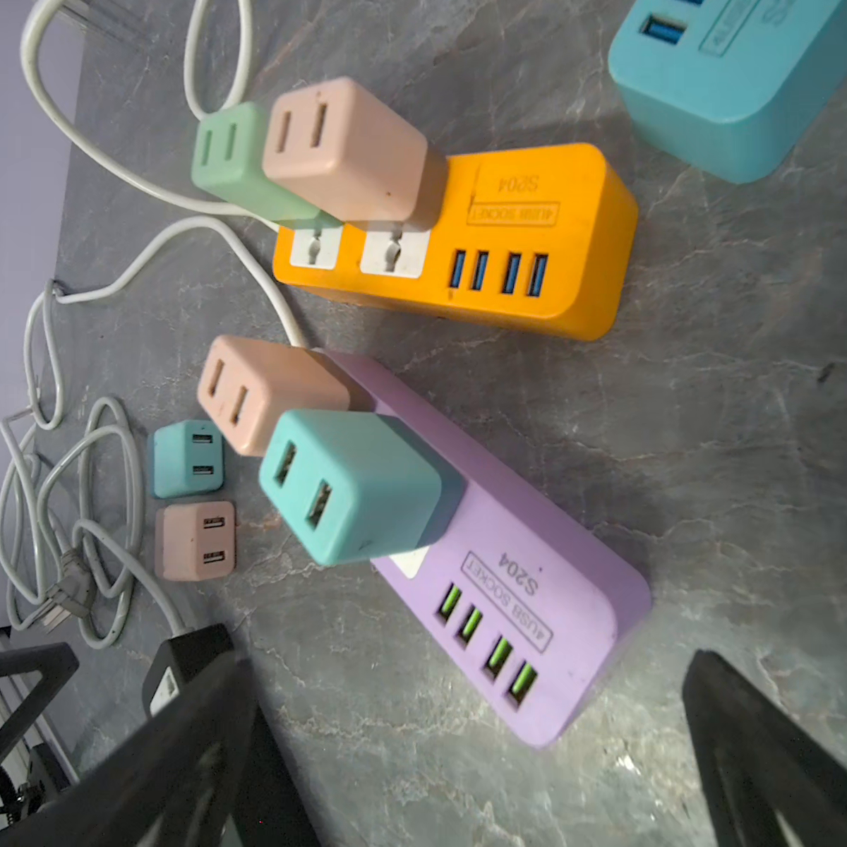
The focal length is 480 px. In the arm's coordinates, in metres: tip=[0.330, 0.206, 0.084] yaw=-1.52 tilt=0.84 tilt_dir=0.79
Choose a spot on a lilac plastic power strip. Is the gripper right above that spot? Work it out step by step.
Lilac plastic power strip: at (561, 598)
Going straight down, the gripper lands at: (560, 621)
Error right in the image ≈ 0.000 m
Error up in the image ≈ 0.006 m
Image right, in the arm's axes = (cos(yaw), sin(yaw)) = (cos(-1.52), sin(-1.52)) = (0.051, -0.999)
Image up, in the arm's axes = (-sin(yaw), cos(yaw)) = (0.999, 0.051)
Move = error right × image right + error up × image up = 0.000 × (0.051, -0.999) + 0.006 × (0.999, 0.051) = (0.006, 0.000) m
Goal = tip + move = (0.330, 0.206) + (0.006, 0.000) = (0.336, 0.206) m
Distance to move = √(0.006² + 0.000²) = 0.006 m
Lined up (within 0.02 m)? 0.006 < 0.02, so yes
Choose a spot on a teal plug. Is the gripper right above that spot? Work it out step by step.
Teal plug: at (363, 489)
Going straight down, the gripper lands at: (560, 621)
Error right in the image ≈ -0.031 m
Error up in the image ≈ 0.034 m
Image right, in the arm's axes = (cos(yaw), sin(yaw)) = (cos(-1.52), sin(-1.52)) = (0.051, -0.999)
Image up, in the arm's axes = (-sin(yaw), cos(yaw)) = (0.999, 0.051)
Move = error right × image right + error up × image up = -0.031 × (0.051, -0.999) + 0.034 × (0.999, 0.051) = (0.032, 0.033) m
Goal = tip + move = (0.330, 0.206) + (0.032, 0.033) = (0.362, 0.239) m
Distance to move = √(0.032² + 0.033²) = 0.046 m
Lined up (within 0.02 m)? 0.046 ≥ 0.02, so no
